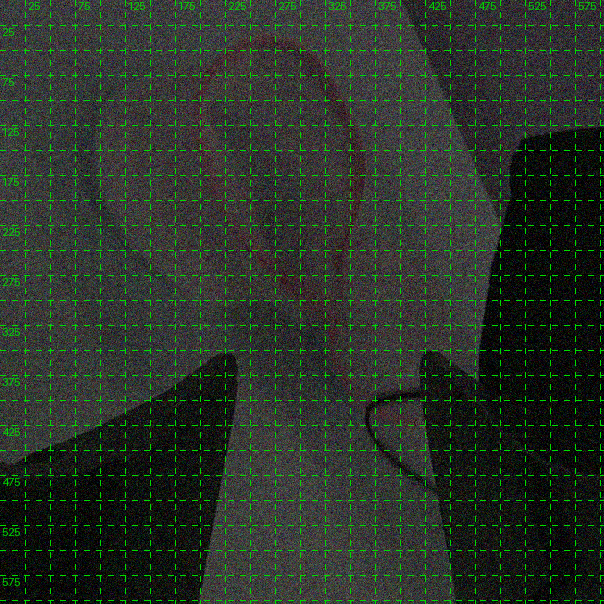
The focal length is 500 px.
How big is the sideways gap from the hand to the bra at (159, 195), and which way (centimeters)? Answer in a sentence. It's 10.8cm left.
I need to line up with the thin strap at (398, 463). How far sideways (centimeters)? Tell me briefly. Probably 5.7cm right.
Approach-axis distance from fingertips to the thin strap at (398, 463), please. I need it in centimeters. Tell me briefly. Still 7.3cm.
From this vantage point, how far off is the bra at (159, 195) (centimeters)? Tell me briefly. About 31.8cm from the camera.
